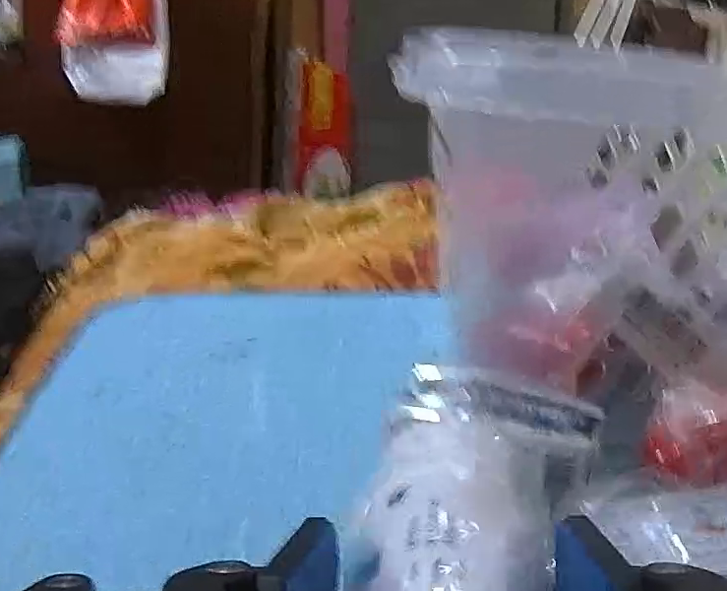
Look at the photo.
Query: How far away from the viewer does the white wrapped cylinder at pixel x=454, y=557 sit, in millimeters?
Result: 127 millimeters
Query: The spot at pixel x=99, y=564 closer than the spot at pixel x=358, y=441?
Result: Yep
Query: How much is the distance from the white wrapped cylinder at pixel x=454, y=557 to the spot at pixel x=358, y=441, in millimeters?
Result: 124 millimeters
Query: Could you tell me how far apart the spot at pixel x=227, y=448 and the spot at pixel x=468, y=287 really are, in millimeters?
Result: 98 millimeters
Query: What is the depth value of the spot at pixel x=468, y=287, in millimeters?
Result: 238 millimeters
